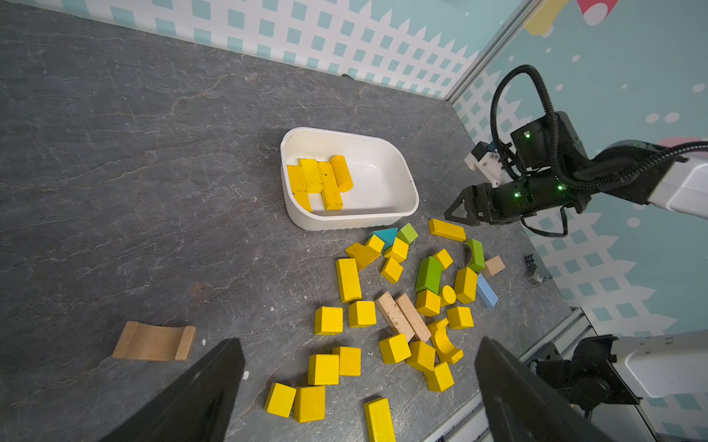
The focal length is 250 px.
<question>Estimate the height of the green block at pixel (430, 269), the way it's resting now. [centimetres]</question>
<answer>2.9</answer>
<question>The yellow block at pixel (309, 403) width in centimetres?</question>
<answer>3.4</answer>
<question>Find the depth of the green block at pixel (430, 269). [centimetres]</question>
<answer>44.5</answer>
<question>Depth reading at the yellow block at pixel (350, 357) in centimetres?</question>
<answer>31.5</answer>
